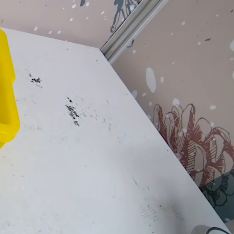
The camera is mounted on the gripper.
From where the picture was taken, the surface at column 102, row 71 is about 75.7 centimetres away.
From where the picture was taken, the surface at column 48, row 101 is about 50.2 centimetres away.
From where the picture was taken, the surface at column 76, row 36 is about 76.4 centimetres away.
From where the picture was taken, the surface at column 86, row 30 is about 77.0 centimetres away.
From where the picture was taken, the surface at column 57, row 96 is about 53.2 centimetres away.
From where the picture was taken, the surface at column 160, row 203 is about 56.1 centimetres away.
